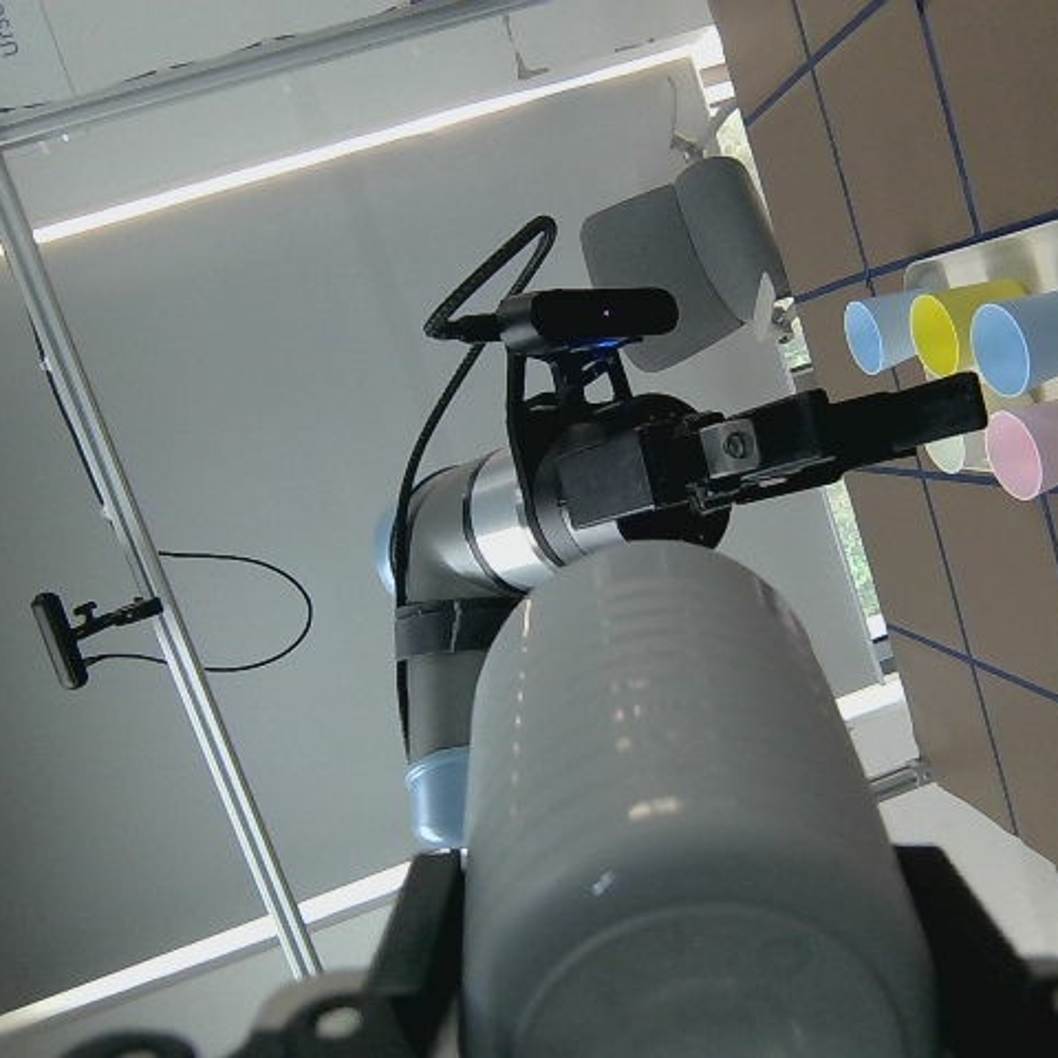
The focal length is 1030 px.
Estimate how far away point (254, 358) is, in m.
2.38
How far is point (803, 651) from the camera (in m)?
0.17
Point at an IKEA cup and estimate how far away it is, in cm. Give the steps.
Position in the image: (1030, 340)
Edge pixels: (1032, 295), (1048, 379)
Size in the image = √((1048 − 1032)² + (379 − 295)²) = 86 px
Actual size ≈ 6.7 cm
Depth = focal length × actual size ÷ size in the image = 1030 × 6.7 ÷ 86 = 80.2 cm
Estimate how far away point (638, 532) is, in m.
0.42
